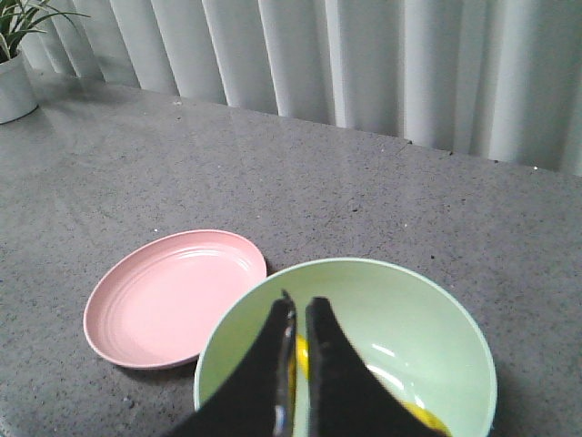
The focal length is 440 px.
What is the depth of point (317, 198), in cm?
62.7
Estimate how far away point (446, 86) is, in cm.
63.8
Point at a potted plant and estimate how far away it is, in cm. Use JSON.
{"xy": [15, 73], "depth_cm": 107.1}
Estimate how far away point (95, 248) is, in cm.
61.1
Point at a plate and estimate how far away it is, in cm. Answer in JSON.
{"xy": [173, 296], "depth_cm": 50.7}
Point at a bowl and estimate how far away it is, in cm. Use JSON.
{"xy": [400, 309], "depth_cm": 36.2}
